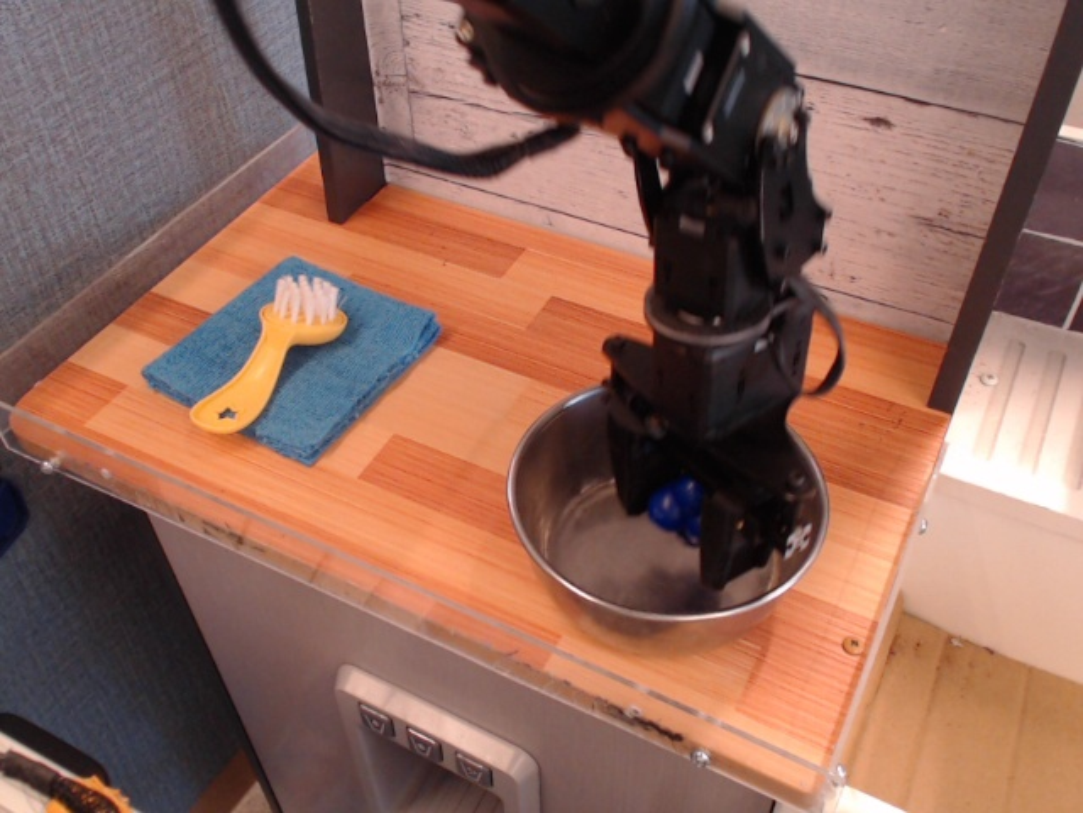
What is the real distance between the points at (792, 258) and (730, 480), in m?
0.083
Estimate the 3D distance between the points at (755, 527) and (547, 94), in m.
0.180
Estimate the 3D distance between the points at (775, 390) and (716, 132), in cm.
12.1
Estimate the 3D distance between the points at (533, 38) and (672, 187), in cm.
12.8
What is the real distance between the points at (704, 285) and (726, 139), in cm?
6.0
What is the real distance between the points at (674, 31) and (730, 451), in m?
0.162
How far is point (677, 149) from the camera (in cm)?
24.8
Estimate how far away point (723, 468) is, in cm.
35.7
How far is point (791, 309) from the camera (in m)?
0.330
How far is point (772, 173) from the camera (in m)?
0.276
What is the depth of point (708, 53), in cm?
24.6
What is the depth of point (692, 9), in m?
0.210
